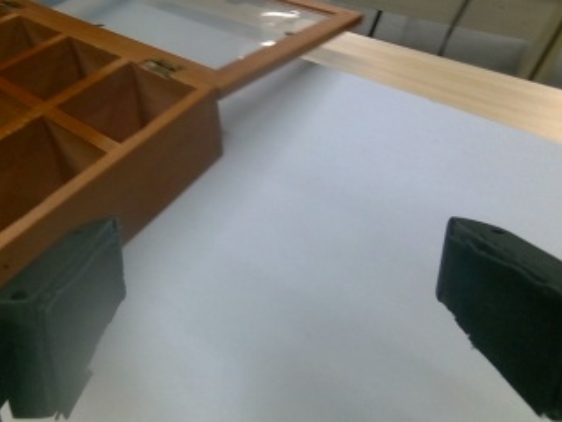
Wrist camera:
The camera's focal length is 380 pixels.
Depth of the point at <482, 174> from the viewer (cm)?
~23.2cm

Depth of the point at <352, 378> from the viewer (cm)?
~15.8cm

Depth of the point at <23, 97> from the viewer (cm)?
~19.7cm

Depth of the point at <288, 180> from the viewer (cm)?
~22.9cm

